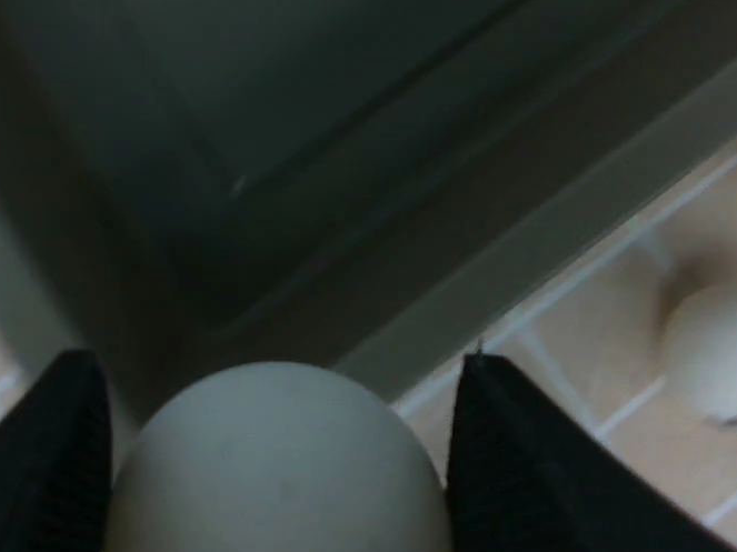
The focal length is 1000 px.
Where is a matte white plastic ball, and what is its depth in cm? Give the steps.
Location: (278, 468)
Edges: (122, 464), (431, 464)
Span in pixels = 431 − 122 = 309 px
Real span ≈ 3.2 cm
Depth = focal length × real span / span in pixels = 1000 × 3.2 / 309 = 10.4 cm
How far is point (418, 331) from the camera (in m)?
0.214
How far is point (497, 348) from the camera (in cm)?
30.3
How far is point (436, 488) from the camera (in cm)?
10.6
